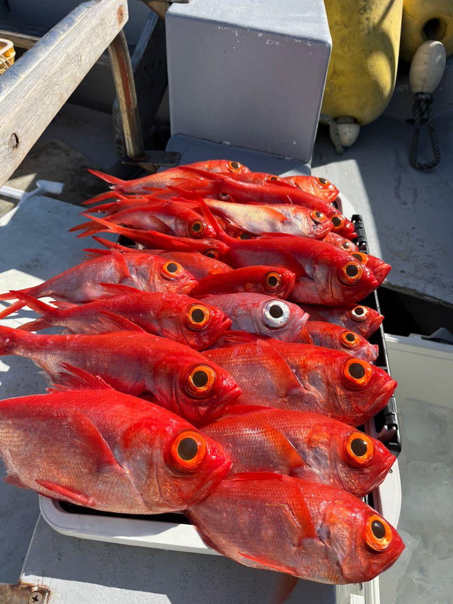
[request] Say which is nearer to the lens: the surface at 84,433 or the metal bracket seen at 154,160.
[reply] the surface at 84,433
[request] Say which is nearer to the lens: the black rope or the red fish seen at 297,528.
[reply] the red fish
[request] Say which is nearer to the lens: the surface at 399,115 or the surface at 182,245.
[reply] the surface at 182,245
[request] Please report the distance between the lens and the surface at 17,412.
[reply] 32.7 in
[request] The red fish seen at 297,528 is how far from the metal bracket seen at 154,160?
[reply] 37.6 in
